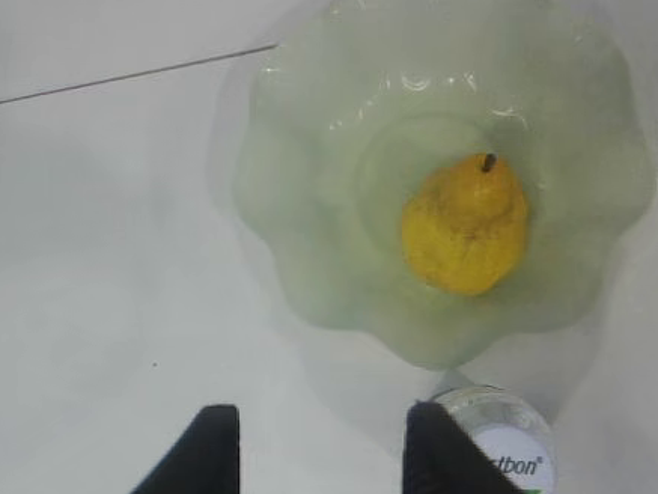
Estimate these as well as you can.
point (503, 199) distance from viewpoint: 362 millimeters
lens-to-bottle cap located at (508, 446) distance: 241 millimeters
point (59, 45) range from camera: 499 millimeters
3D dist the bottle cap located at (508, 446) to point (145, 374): 264 millimeters
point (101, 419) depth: 441 millimeters
